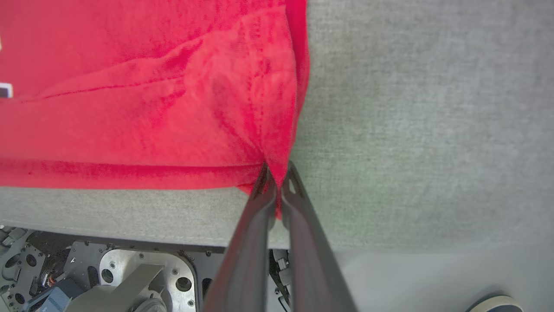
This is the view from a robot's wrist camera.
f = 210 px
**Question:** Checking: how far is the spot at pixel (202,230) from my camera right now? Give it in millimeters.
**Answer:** 123 millimeters

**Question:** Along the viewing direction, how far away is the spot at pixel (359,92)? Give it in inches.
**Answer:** 3.6 inches

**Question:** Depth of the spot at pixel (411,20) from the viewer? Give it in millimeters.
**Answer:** 82 millimeters

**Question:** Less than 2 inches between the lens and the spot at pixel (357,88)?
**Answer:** no

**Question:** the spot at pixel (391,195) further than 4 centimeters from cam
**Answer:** yes

